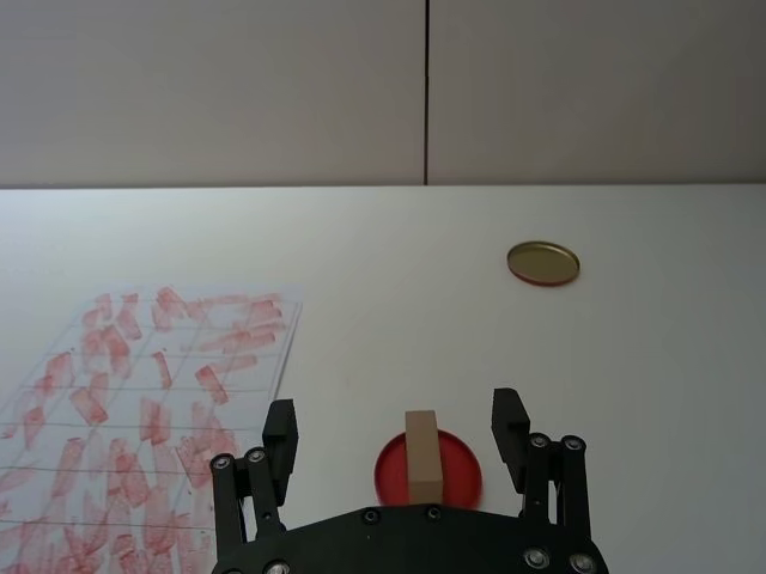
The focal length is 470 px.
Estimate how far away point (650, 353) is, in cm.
38.5
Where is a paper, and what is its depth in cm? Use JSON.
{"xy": [158, 382], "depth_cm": 36.8}
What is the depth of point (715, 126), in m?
0.535
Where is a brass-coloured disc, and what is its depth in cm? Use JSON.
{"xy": [543, 263], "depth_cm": 46.1}
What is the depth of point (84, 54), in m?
0.520
